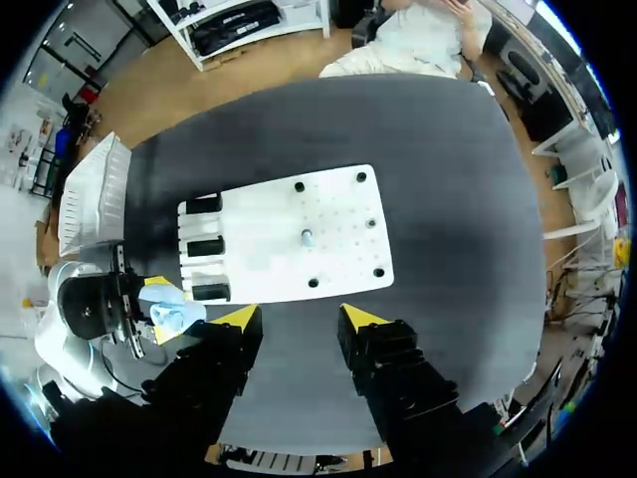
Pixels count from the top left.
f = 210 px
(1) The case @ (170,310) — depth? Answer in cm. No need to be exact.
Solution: 14 centimeters
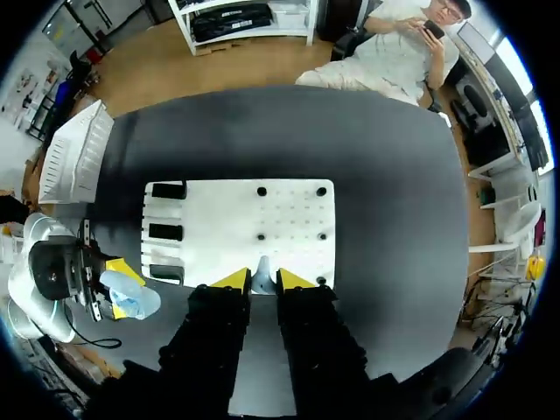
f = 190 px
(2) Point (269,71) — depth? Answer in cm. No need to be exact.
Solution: 120 centimeters
